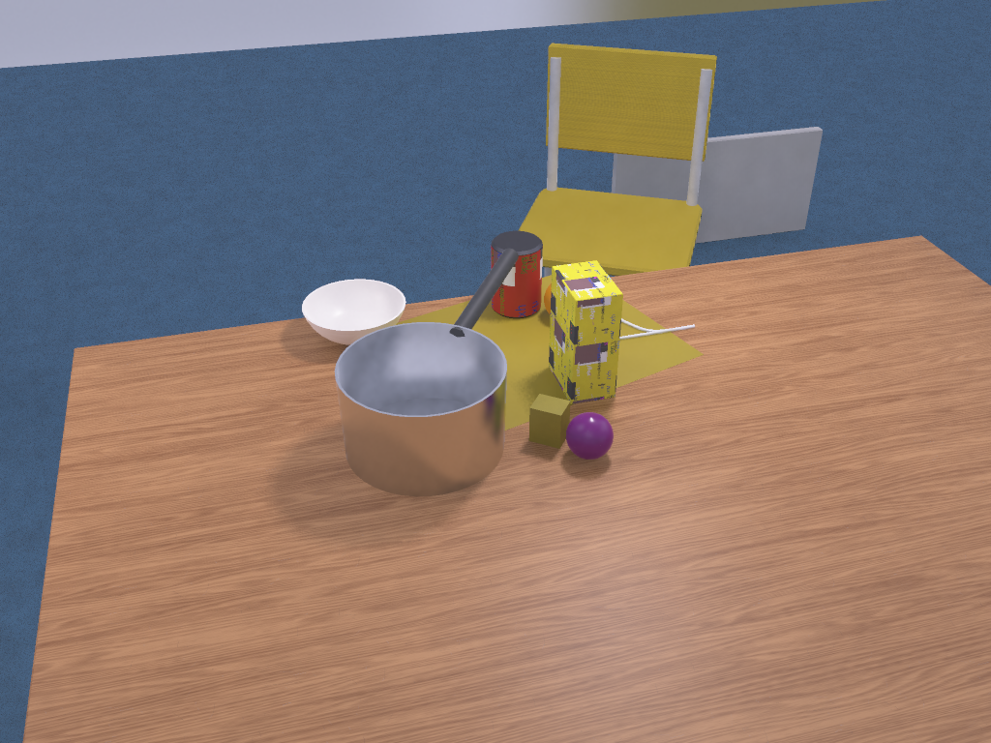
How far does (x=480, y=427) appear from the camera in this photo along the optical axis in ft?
3.810

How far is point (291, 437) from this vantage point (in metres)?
1.277

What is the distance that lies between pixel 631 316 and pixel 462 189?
2.531 meters

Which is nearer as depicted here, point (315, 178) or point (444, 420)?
point (444, 420)

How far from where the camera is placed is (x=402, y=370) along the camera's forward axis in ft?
4.299

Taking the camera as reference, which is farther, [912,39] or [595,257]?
[912,39]

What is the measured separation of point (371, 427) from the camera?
114.4 centimetres

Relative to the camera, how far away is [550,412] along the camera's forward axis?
123.5 cm

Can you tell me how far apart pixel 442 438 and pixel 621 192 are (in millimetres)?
2376

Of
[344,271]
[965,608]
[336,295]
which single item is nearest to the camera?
[965,608]

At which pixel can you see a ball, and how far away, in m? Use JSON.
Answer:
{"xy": [589, 435], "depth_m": 1.204}

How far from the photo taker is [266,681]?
3.166 ft

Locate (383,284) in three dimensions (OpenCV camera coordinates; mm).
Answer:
(-163, -126, 1506)

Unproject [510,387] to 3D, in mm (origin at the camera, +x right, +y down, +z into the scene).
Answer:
(20, 21, 1367)

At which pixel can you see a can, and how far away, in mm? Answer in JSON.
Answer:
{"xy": [523, 276], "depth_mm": 1472}

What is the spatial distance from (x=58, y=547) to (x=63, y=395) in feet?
6.036

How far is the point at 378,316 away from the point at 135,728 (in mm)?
721

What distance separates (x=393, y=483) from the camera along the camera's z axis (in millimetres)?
1179

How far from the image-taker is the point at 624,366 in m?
1.409
